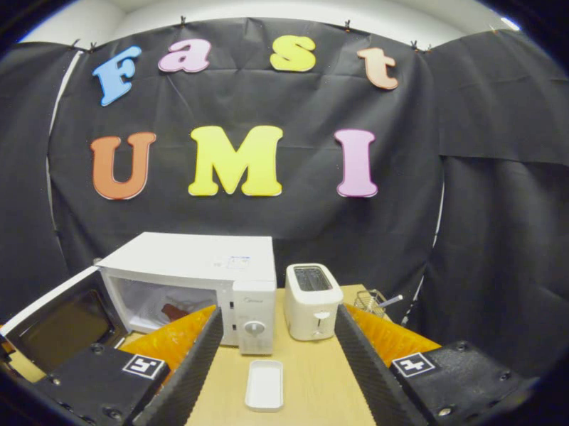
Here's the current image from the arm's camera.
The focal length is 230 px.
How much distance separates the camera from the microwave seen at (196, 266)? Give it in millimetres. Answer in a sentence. In camera coordinates, the microwave seen at (196, 266) has a depth of 437 mm.
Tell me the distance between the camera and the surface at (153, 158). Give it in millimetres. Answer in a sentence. By my estimate, the surface at (153, 158) is 753 mm from the camera.
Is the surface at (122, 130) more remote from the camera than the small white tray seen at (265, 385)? Yes
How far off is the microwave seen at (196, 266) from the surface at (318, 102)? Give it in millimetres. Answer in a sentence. Between the surface at (318, 102) and the microwave seen at (196, 266), the distance is 790 mm.
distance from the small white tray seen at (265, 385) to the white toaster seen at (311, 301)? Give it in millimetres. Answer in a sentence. The Euclidean distance from the small white tray seen at (265, 385) to the white toaster seen at (311, 301) measures 240 mm.
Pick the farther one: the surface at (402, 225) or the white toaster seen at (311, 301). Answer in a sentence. Comparing the surface at (402, 225) with the white toaster seen at (311, 301), the object at greater depth is the surface at (402, 225).
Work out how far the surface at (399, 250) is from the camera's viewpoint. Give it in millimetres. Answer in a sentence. In camera coordinates, the surface at (399, 250) has a depth of 902 mm.
